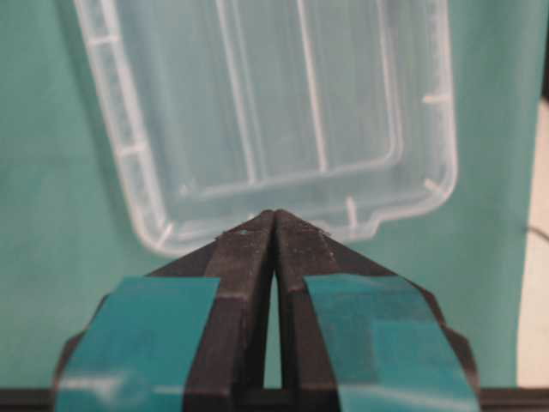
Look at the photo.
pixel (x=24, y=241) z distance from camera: 0.330 m.
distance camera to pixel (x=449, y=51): 0.322 m.
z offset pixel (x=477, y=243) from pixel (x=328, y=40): 0.050 m.
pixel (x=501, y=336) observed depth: 0.386 m.
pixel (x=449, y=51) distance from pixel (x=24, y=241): 0.279 m.
